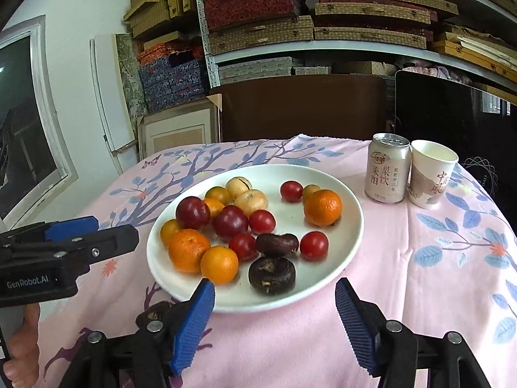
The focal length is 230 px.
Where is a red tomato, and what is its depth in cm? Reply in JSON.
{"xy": [313, 246], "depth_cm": 21.2}
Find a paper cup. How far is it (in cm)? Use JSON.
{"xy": [433, 160], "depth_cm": 22.0}
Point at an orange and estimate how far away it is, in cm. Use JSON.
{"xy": [188, 245], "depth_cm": 21.1}
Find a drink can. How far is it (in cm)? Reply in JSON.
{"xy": [388, 151], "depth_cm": 25.1}
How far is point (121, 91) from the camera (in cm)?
101.2
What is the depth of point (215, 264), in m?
0.20
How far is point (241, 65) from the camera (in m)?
0.94
